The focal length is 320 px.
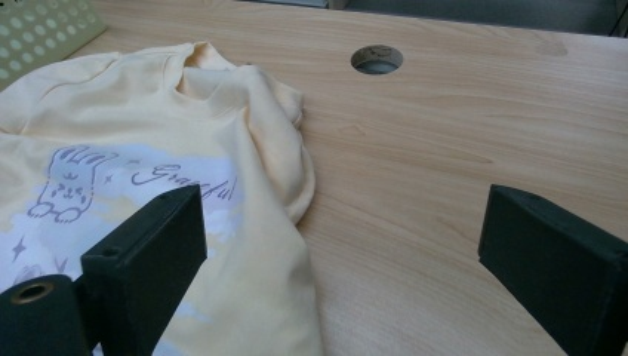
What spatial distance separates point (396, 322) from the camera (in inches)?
6.58

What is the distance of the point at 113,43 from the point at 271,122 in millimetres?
302

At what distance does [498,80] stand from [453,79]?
0.035m

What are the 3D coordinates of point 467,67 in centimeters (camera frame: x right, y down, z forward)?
(13.7, -9.8, 28.5)

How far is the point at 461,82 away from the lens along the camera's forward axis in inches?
10.78

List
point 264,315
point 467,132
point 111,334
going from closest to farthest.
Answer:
point 111,334 < point 264,315 < point 467,132

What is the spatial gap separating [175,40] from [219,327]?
1.121 ft

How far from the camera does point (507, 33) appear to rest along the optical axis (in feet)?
1.008

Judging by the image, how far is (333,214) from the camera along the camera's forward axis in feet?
0.692

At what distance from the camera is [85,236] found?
0.206m

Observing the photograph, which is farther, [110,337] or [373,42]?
[373,42]

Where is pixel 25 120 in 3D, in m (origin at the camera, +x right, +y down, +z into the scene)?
(-0.242, -0.048, 0.269)

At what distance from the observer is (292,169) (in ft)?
0.699

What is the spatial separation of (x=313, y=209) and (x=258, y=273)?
6.4 centimetres

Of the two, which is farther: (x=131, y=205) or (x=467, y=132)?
(x=467, y=132)

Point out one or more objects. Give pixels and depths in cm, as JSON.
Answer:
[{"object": "basket", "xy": [45, 28], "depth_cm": 35.4}]

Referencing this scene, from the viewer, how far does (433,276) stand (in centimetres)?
17.9

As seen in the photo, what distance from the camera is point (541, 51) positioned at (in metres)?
0.287
